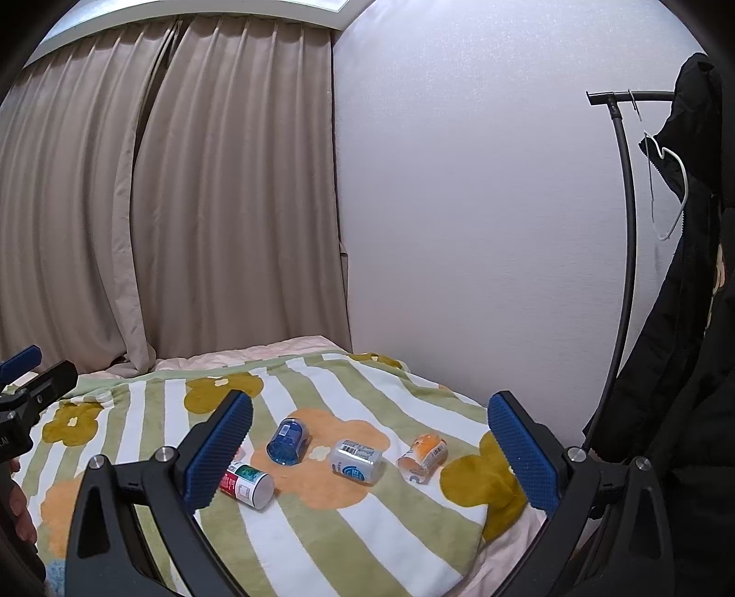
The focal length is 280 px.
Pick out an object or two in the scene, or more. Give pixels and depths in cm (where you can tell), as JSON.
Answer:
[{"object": "silver-white cup", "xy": [356, 460], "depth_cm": 40.3}, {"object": "orange-and-white cup", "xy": [423, 457], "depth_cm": 41.5}, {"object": "blue cup", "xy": [287, 442], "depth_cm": 46.7}, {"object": "dark coat", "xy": [689, 345]}, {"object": "black clothes rack", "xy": [627, 276]}, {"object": "striped flower blanket", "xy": [349, 528], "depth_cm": 31.5}]

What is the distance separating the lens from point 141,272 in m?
0.86

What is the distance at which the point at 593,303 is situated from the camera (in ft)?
1.56

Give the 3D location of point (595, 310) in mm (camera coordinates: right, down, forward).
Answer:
(499, -8, 475)

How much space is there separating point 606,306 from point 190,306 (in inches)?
54.33

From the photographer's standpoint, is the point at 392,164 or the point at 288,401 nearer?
the point at 288,401

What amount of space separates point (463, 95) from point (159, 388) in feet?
4.10

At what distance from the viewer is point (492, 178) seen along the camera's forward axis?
63.0 cm

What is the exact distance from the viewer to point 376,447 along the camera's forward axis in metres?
0.51

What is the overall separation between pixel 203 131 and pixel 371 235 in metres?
0.91

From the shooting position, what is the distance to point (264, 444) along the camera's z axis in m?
0.51

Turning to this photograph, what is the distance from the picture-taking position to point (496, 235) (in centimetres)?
66.6

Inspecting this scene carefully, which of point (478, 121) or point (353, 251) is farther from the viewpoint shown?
point (353, 251)

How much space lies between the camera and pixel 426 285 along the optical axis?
3.004 feet

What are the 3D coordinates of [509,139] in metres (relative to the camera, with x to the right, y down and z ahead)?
(0.358, -0.444, 0.553)

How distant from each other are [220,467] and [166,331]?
1196 millimetres

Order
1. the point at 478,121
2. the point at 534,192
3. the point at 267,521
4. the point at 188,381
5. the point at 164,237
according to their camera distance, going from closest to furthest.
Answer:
the point at 267,521
the point at 534,192
the point at 478,121
the point at 188,381
the point at 164,237

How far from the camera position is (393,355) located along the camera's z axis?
1129 millimetres
